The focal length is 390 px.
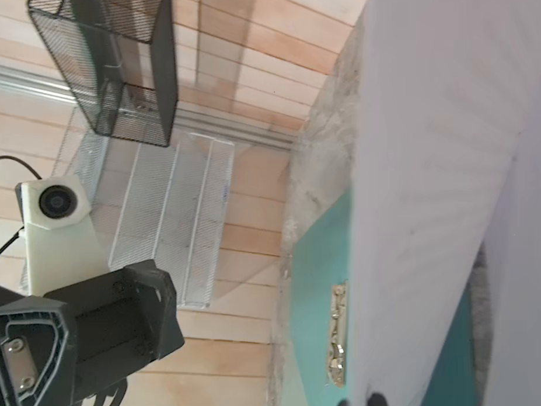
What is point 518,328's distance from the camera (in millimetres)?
167

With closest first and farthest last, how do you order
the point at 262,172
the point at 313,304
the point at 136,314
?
1. the point at 136,314
2. the point at 313,304
3. the point at 262,172

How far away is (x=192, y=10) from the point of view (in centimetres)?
67.4

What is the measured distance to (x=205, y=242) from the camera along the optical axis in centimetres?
83.7

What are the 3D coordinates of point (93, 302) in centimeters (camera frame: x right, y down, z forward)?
(-11.6, 6.3, 30.1)

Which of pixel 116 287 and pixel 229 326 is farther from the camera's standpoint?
pixel 229 326

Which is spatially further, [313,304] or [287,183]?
[287,183]

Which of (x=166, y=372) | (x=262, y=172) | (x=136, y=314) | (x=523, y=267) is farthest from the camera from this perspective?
(x=262, y=172)

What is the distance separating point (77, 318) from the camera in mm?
298

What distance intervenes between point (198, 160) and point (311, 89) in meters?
0.268

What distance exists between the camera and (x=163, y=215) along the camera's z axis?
2.690 feet

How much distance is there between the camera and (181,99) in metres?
0.957

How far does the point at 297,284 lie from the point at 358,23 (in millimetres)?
388

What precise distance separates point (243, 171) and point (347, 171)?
1.779 ft

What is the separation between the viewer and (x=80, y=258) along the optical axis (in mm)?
321

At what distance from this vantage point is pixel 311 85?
2.564ft

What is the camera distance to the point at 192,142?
85.8 centimetres

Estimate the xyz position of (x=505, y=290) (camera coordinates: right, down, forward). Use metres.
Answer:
(0.119, 0.042, 0.179)

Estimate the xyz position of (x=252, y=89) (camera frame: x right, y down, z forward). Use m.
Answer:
(-0.031, -0.224, 0.848)

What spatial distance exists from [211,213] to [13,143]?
1.422 feet

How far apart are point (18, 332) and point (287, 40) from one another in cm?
55.5

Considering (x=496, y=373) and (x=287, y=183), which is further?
(x=287, y=183)

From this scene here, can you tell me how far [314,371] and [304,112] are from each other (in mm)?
558
